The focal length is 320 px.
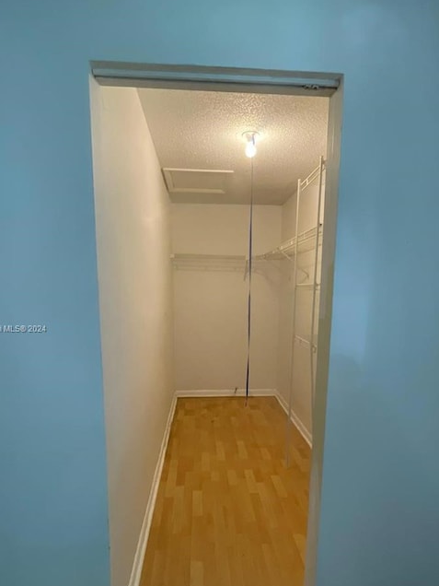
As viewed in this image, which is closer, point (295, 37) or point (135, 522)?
point (295, 37)

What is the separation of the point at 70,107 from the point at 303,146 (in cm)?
191

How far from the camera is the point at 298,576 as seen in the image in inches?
57.0

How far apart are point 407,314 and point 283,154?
1.94 metres

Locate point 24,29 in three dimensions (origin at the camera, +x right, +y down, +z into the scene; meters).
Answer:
(-0.53, -0.71, 0.97)

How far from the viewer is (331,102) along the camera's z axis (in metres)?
1.13

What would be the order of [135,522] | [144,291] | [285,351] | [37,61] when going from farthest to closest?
[285,351], [144,291], [135,522], [37,61]

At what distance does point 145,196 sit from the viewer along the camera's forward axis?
209 cm

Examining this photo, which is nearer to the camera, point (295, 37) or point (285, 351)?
point (295, 37)

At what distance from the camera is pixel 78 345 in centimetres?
99

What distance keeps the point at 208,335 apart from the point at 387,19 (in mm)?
3560

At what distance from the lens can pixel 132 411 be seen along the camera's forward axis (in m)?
1.48

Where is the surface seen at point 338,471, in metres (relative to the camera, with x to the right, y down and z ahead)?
(0.42, 0.63, 1.06)

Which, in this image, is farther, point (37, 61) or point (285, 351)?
point (285, 351)

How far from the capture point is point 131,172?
163 centimetres

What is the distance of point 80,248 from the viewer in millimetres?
985

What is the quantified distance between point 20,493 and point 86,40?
138cm

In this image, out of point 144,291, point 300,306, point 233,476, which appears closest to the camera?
point 144,291

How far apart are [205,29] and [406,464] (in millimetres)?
1534

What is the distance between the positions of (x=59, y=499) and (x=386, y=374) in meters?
1.18

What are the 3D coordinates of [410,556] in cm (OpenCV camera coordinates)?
(72, 100, 109)

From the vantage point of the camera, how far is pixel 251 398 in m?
4.16

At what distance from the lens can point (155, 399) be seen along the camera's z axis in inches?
88.7
